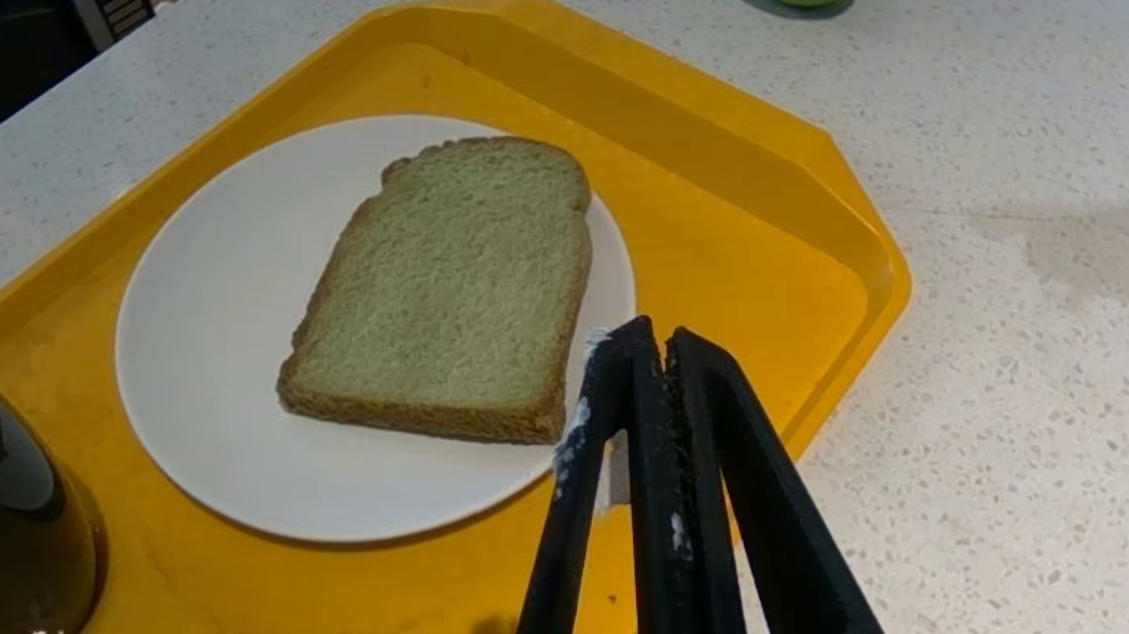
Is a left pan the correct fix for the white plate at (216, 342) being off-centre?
yes
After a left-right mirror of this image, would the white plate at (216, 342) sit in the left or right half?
right
